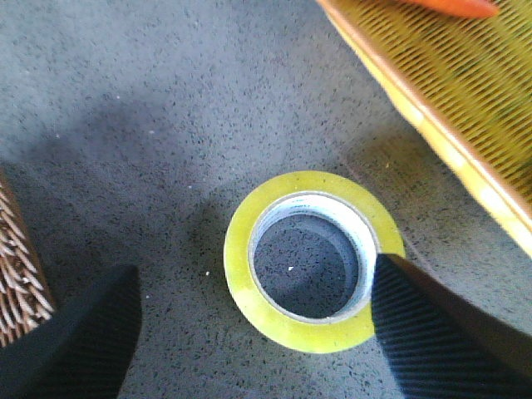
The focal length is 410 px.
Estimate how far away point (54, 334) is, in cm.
7.4
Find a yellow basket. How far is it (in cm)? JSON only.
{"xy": [455, 75], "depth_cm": 33.8}
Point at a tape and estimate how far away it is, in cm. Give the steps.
Position in the image: (326, 195)
Endpoints: (277, 342), (341, 177)
Span in pixels = √((341 − 277)² + (342 − 177)²) = 177 px
True span ≈ 11.2 cm
Distance = focal length × true span / span in pixels = 410 × 11.2 / 177 = 25.9 cm
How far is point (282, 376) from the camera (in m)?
0.28
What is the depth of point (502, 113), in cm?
32.4
